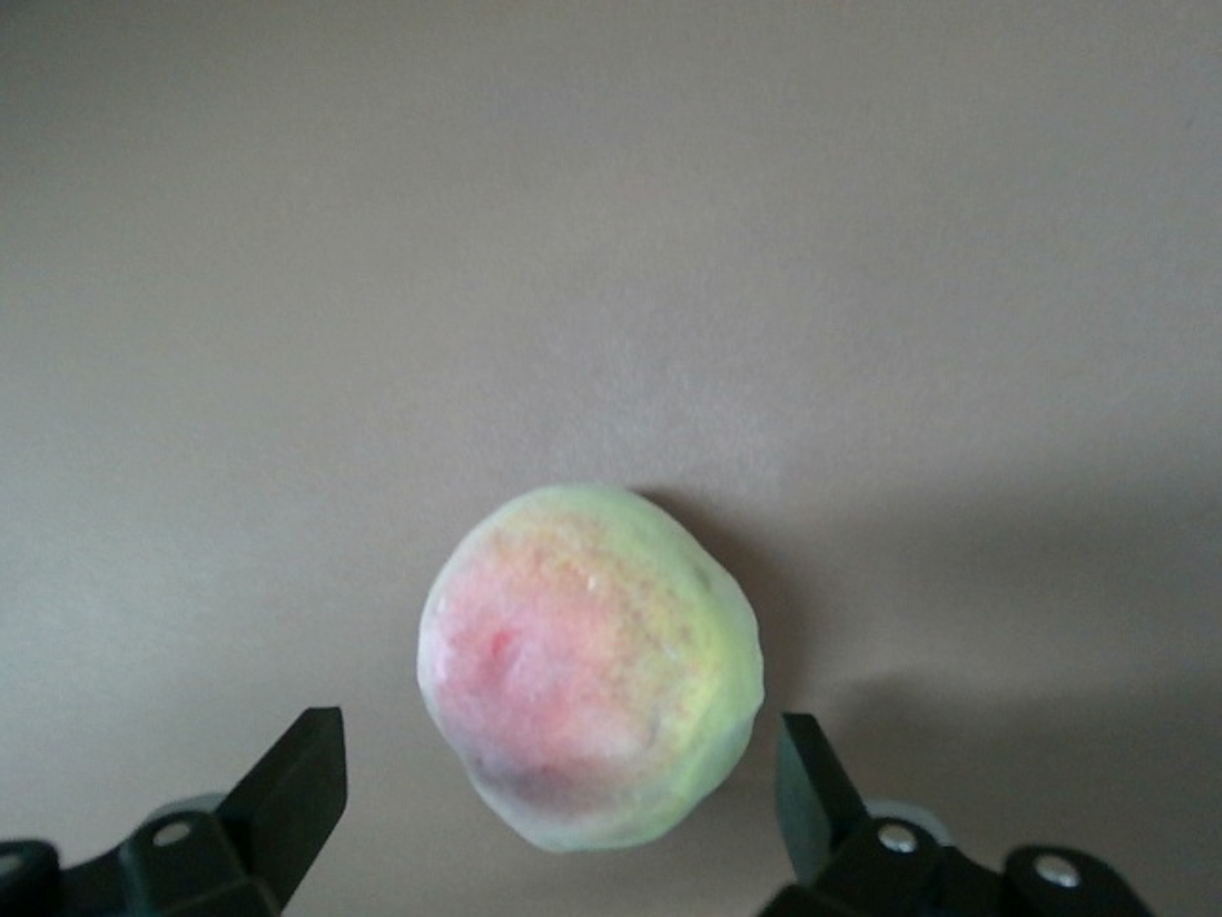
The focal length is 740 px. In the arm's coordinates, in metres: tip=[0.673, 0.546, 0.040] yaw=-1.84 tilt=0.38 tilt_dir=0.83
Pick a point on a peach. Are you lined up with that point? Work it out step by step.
Peach: at (592, 667)
Going straight down, the gripper lands at: (567, 730)
Offset right in the image ≈ 0.013 m
Offset up in the image ≈ 0.018 m
Image right, in the arm's axes = (cos(yaw), sin(yaw)) = (cos(-1.84), sin(-1.84)) = (-0.266, -0.964)
Image up, in the arm's axes = (-sin(yaw), cos(yaw)) = (0.964, -0.266)
Move = offset right × image right + offset up × image up = 0.013 × (-0.266, -0.964) + 0.018 × (0.964, -0.266) = (0.014, -0.017) m
Target = tip + move = (0.673, 0.546) + (0.014, -0.017) = (0.687, 0.529) m
Distance to move = √(0.014² + (-0.017)²) = 0.022 m
Lined up (within 0.02 m)? 0.022 ≥ 0.02, so no
